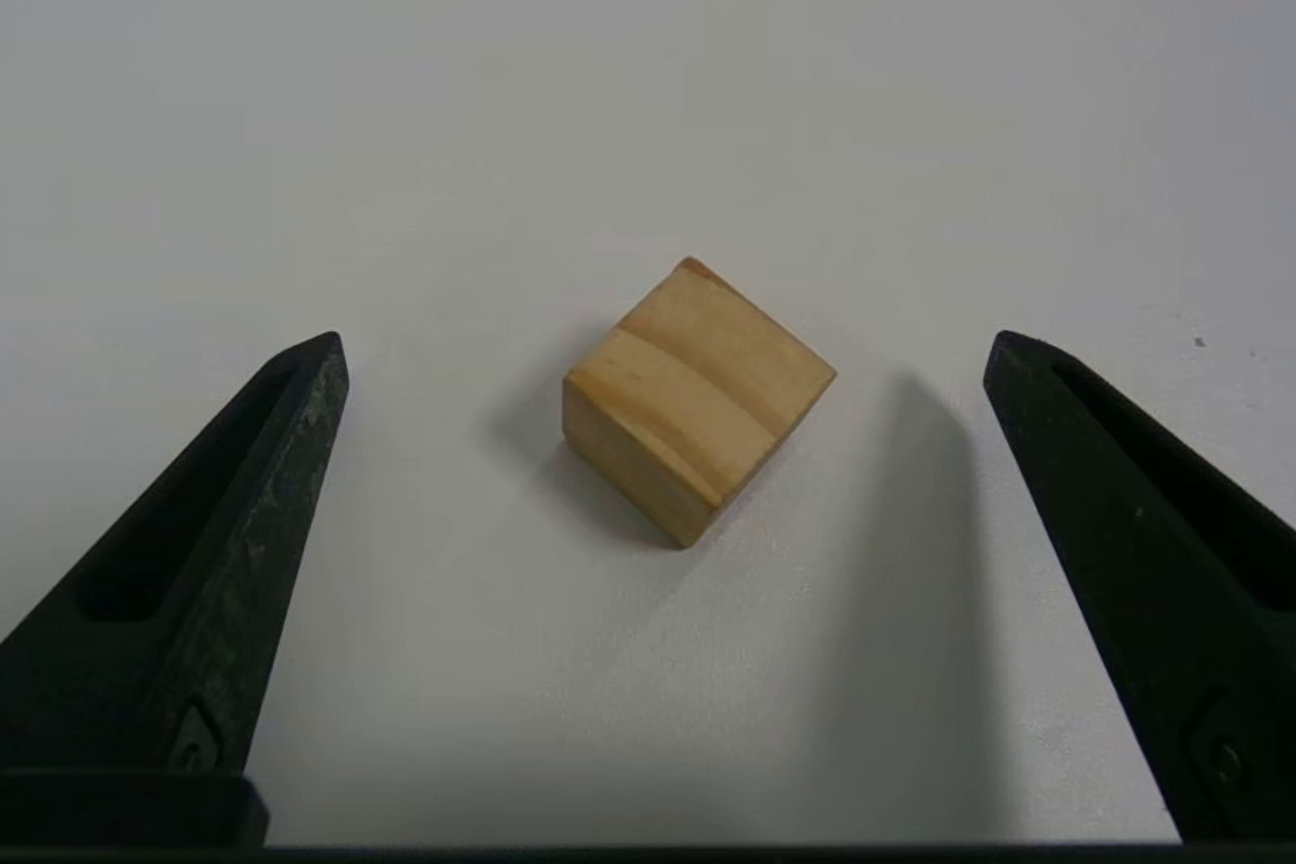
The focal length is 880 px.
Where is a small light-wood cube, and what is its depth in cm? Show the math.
Position in the image: (698, 383)
Opposite edges: (612, 330), (762, 462)
Apparent size = sqrt((762 - 612)^2 + (462 - 330)^2) = 200 px
Physical size ≈ 2.5 cm
Depth = focal length * physical size / apparent size = 880 * 2.5 / 200 = 11.0 cm
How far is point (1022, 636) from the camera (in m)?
0.12
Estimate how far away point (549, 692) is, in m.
0.12
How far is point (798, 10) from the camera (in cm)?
16.9
